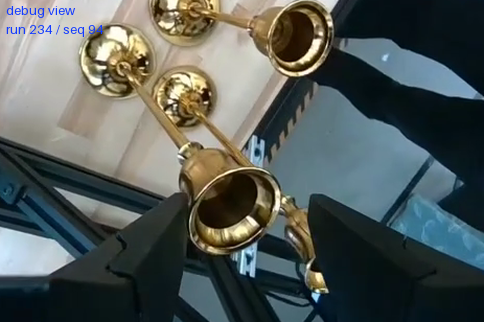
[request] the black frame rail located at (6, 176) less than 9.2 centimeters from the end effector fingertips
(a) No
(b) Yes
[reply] (a)
